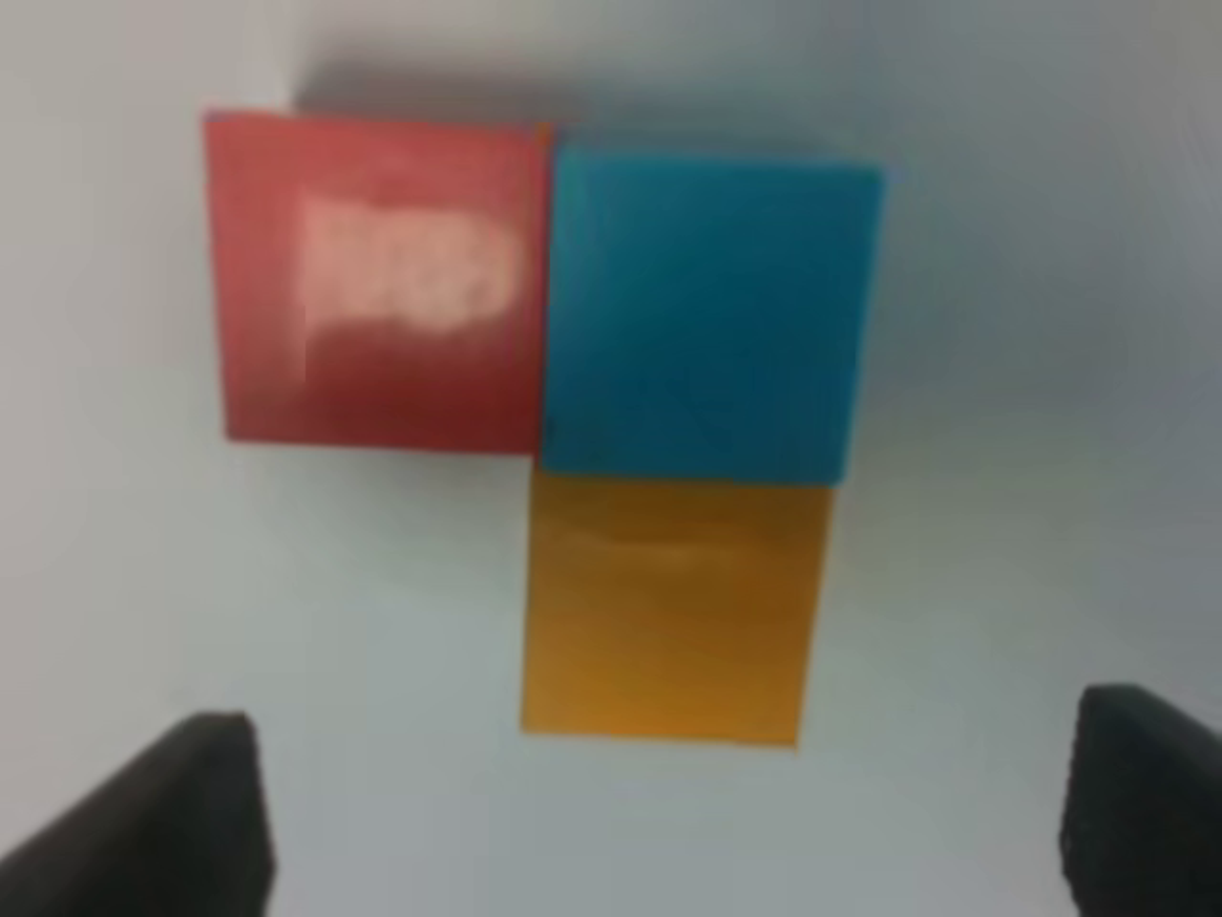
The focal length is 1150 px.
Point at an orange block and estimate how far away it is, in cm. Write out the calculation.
Location: (667, 602)
Endpoints: (527, 600), (814, 619)
Apparent span = √((814 - 527)² + (619 - 600)²) = 288 px
True span ≈ 3.9 cm
Depth = focal length · true span / apparent span = 1150 · 3.9 / 288 = 15.6 cm
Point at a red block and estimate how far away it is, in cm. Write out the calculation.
Location: (384, 277)
Endpoints: (215, 275), (541, 290)
Apparent span = √((541 - 215)² + (290 - 275)²) = 326 px
True span ≈ 4.0 cm
Depth = focal length · true span / apparent span = 1150 · 4.0 / 326 = 14.1 cm
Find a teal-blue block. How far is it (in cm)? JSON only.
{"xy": [705, 316], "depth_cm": 13.9}
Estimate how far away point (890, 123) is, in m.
0.171
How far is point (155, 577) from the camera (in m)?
0.196
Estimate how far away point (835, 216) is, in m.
0.135
